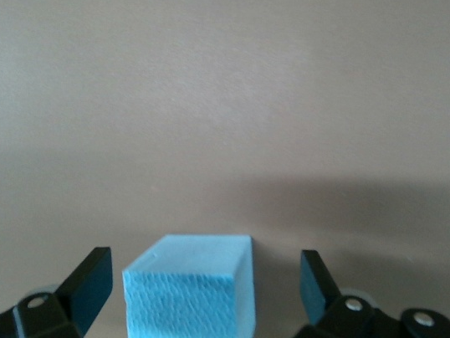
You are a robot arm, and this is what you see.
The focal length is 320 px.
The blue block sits 1.7 centimetres from the gripper's fingertips.
